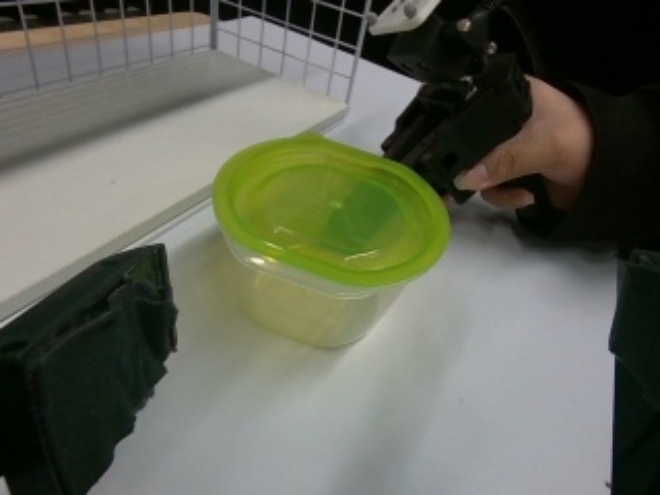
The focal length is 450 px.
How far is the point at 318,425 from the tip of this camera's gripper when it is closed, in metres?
0.098

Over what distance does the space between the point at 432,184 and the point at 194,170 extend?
14.5cm

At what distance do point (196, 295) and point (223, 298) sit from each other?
0.042ft

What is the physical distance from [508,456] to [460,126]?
16.1 cm

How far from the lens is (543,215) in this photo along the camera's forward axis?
0.305 m

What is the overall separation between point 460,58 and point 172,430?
22.5 centimetres

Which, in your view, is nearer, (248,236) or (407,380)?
(248,236)

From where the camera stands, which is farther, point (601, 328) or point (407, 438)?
point (601, 328)

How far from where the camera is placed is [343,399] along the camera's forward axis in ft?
0.638

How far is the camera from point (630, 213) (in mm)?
280

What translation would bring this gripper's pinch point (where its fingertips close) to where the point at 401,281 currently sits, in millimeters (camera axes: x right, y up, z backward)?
(13, -6, -59)

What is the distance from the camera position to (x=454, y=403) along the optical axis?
0.203 m

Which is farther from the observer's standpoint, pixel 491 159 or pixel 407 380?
pixel 491 159

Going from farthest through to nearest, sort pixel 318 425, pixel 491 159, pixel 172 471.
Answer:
pixel 491 159 > pixel 318 425 > pixel 172 471

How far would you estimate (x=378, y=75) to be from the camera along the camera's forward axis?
1.760 feet

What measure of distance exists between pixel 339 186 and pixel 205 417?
0.120 meters

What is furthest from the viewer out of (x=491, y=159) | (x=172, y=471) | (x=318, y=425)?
(x=491, y=159)

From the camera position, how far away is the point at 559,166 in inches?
10.60

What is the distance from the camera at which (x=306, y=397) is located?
0.629 ft

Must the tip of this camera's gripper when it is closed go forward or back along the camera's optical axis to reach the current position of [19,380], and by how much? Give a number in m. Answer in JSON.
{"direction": "back", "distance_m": 0.058}

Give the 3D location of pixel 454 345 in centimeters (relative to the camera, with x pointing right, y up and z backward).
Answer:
(6.5, -5.1, -23.0)

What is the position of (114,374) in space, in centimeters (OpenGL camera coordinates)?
(-3.3, -2.0, -7.1)

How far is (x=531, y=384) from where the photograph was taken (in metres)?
0.219

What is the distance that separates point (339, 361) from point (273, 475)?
2.33 inches

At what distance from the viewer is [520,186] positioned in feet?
0.962

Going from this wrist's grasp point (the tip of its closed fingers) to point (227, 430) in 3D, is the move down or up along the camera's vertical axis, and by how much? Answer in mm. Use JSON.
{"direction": "down", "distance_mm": 63}

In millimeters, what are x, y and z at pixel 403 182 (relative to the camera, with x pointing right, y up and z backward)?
(36, 32, -219)
